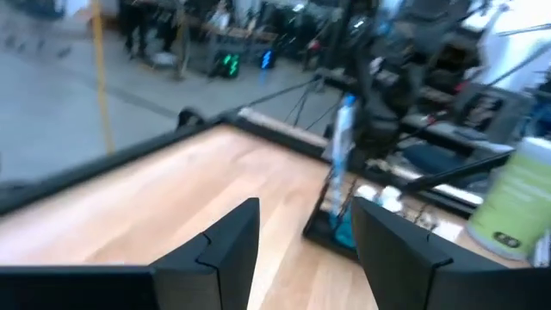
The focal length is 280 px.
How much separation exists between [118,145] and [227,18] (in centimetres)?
378.3

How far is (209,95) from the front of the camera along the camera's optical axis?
3.94 meters

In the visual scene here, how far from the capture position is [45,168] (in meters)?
1.68

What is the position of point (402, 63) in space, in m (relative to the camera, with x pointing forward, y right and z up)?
(0.426, 0.192, 0.145)

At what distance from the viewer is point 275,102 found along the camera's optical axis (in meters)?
4.52

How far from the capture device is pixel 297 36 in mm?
5762

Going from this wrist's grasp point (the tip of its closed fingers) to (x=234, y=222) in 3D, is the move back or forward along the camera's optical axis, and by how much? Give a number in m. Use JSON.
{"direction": "back", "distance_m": 0.028}

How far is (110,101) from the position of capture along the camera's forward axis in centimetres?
283.9

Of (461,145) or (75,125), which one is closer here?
(461,145)

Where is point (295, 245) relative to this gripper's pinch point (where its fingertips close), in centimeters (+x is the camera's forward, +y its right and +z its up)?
(28.8, 1.5, -10.7)

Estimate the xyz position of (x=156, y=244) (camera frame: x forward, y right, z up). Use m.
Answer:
(0.336, -0.147, -0.105)

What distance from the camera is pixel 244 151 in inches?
24.80

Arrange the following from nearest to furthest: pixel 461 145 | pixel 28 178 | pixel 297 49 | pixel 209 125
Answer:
1. pixel 209 125
2. pixel 461 145
3. pixel 28 178
4. pixel 297 49

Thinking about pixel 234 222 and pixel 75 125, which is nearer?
pixel 234 222

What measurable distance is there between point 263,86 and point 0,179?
422.9cm

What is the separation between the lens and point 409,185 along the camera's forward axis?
64.5 cm

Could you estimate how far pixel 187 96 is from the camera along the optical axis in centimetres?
360.0

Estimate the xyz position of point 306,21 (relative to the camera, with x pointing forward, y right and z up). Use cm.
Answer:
(561.1, 57.0, 276.2)

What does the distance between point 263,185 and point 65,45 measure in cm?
526.0

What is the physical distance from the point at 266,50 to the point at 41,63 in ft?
12.53

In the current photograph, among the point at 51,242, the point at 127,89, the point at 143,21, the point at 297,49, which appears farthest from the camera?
the point at 297,49

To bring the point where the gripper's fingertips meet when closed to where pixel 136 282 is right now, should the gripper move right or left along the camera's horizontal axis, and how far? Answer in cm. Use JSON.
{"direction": "left", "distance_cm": 2.8}

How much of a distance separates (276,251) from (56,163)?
1.96 meters

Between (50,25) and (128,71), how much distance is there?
164.2cm

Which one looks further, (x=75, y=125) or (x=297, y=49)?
(x=297, y=49)

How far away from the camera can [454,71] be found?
16.40 inches

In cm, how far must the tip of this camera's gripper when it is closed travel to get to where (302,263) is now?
29.0
